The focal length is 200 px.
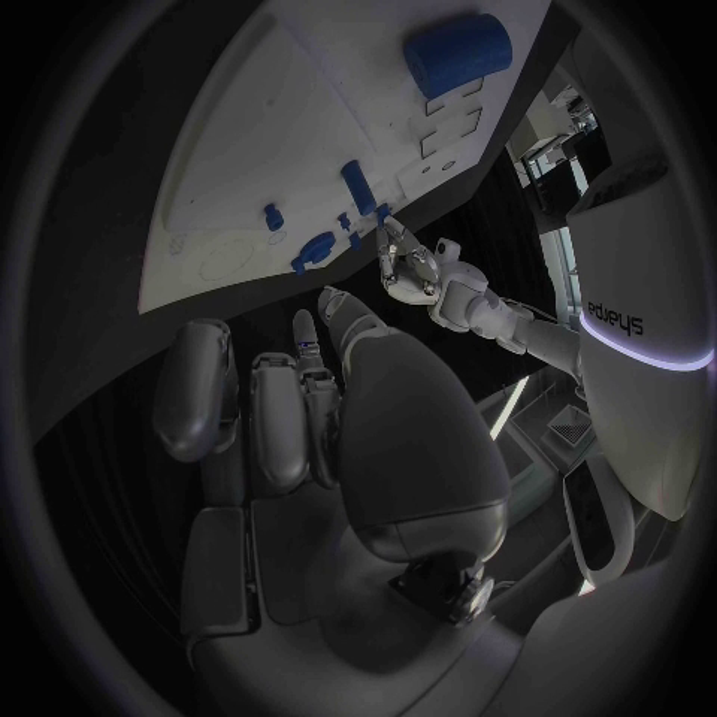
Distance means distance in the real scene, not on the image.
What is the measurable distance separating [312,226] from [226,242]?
11.9 cm

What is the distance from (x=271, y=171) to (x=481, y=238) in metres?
1.472

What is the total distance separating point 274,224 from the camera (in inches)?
5.28

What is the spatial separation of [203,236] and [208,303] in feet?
0.464

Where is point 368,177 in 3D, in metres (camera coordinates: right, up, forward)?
(0.016, 0.164, 0.193)

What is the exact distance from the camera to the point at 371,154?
0.138 meters

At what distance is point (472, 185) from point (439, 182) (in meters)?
0.240

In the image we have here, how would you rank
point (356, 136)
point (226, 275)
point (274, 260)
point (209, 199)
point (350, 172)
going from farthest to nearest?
point (274, 260), point (226, 275), point (350, 172), point (356, 136), point (209, 199)

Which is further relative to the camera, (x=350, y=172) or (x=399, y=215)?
(x=399, y=215)

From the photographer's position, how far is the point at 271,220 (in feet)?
0.433

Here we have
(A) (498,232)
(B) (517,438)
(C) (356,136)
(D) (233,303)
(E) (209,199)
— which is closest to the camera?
(E) (209,199)

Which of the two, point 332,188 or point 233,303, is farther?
point 233,303

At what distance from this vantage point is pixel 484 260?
44.68 inches

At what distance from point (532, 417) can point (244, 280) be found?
9.138 feet

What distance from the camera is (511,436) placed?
176.5 centimetres

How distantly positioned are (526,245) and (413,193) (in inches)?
54.87

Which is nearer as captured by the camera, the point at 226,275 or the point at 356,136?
the point at 356,136

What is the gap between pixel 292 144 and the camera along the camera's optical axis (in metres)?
0.090

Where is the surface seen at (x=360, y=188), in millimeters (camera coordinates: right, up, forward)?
(5, 109, 141)

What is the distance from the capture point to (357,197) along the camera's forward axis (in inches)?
5.67

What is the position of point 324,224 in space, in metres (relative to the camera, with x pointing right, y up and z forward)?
(-0.041, 0.148, 0.256)

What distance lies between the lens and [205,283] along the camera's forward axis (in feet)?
0.605

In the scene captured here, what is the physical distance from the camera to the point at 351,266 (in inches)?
25.94
